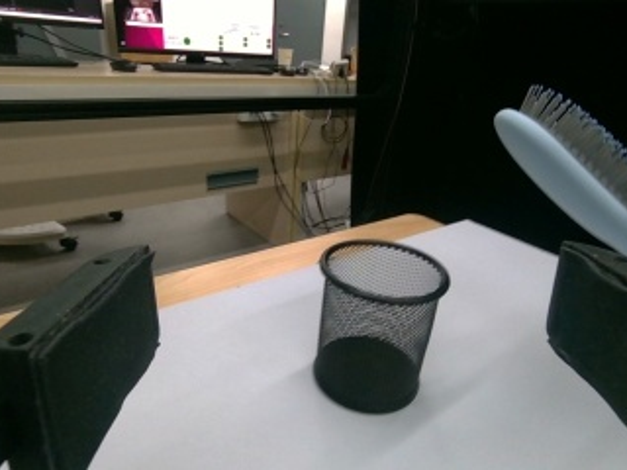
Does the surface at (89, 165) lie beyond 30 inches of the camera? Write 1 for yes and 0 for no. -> 1
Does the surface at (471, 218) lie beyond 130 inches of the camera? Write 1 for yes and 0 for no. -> 0
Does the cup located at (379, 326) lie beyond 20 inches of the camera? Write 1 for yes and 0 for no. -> 0
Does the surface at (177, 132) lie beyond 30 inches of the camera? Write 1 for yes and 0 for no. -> 1
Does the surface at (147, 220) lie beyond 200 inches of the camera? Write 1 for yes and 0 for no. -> 0
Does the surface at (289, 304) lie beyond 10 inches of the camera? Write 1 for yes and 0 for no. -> 1
